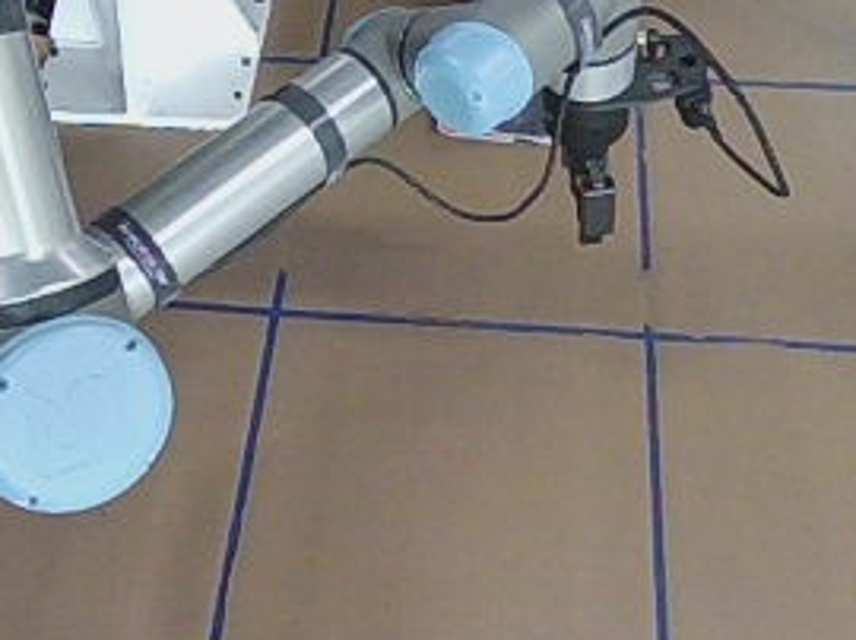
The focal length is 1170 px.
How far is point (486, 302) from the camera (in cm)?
126.4
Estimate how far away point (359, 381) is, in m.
1.203
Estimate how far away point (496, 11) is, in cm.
81.0
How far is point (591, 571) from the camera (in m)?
1.084
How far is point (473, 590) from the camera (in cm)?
107.1
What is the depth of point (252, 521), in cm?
111.6
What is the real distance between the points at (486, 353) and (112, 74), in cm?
60.9
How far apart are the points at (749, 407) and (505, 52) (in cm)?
54.4
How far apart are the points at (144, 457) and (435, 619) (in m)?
0.457
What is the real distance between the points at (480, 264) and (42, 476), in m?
0.727
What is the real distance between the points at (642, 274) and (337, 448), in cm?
39.5
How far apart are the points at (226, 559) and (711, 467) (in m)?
0.475
